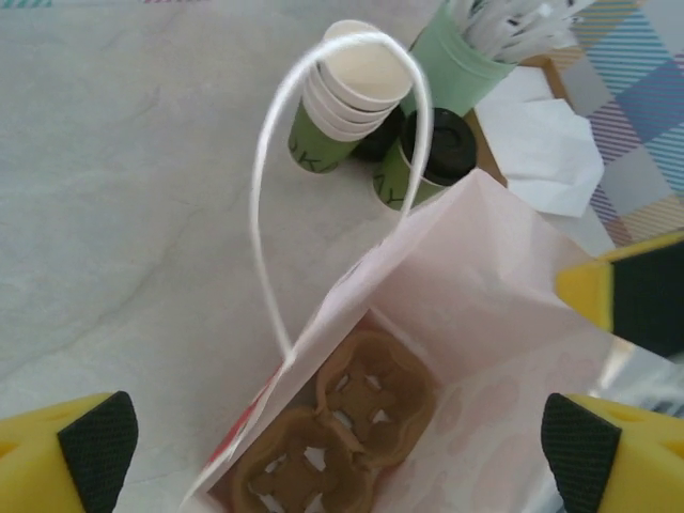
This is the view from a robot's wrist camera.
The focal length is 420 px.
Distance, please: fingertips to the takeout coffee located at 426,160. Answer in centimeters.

35.4

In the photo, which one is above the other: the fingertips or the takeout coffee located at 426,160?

the takeout coffee located at 426,160

